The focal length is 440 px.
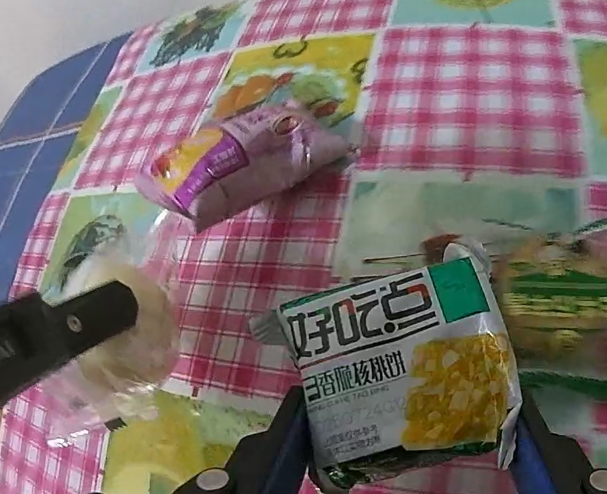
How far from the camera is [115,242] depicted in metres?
0.281

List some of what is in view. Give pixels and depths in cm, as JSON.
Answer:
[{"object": "small green-and-tan round snack", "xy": [559, 305], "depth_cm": 14.4}, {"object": "green-and-white biscuit pack", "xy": [402, 361], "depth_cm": 9.9}]

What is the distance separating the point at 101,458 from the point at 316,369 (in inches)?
7.23

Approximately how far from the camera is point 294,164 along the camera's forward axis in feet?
0.737

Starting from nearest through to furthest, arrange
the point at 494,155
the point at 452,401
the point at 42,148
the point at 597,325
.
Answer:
the point at 452,401 → the point at 597,325 → the point at 494,155 → the point at 42,148

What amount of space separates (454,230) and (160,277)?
168 millimetres

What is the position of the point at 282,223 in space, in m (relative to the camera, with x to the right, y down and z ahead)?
(-0.011, -0.012, 0.234)

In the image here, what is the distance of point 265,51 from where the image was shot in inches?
12.22

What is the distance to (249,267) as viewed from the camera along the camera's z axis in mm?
230

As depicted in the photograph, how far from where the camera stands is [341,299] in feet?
0.373

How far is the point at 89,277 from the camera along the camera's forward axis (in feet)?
0.554

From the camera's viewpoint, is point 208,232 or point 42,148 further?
point 42,148

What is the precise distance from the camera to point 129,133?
333 mm

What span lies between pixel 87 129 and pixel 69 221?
0.107m

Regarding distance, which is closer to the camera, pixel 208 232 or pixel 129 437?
pixel 129 437

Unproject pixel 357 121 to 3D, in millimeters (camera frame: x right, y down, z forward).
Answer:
(29, -73, 247)

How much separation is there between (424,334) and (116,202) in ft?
0.870

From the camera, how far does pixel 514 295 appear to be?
0.153 meters
